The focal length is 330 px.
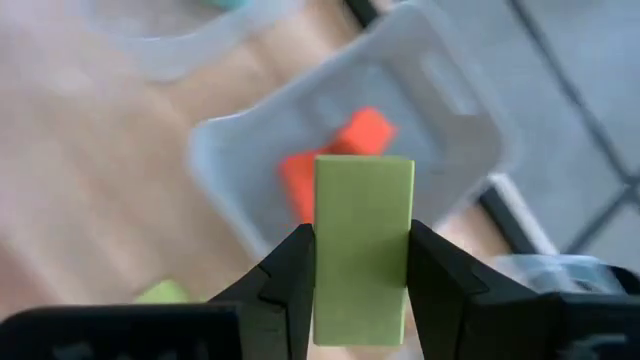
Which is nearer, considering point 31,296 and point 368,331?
point 368,331

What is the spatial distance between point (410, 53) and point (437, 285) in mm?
245

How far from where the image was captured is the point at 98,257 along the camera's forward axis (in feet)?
0.784

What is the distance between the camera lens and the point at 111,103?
254 mm

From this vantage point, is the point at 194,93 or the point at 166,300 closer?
the point at 166,300

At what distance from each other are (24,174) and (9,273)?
0.070 m

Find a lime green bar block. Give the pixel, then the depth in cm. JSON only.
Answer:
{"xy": [364, 248], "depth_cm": 9.5}

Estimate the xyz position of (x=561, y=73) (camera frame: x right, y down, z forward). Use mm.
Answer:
(1121, -512, 1534)

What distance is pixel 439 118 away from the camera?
0.293m

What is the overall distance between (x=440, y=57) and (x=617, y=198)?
72.01 inches

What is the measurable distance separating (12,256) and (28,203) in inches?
1.48

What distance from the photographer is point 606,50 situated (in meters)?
1.629

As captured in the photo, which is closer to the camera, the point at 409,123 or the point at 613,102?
the point at 409,123

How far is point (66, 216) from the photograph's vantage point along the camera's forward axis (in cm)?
23.6

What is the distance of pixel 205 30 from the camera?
0.282 metres

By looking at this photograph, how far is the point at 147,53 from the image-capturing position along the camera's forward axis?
26.7 centimetres

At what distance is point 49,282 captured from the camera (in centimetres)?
22.9

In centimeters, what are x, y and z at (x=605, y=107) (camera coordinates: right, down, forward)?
(137.2, -36.0, 158.1)
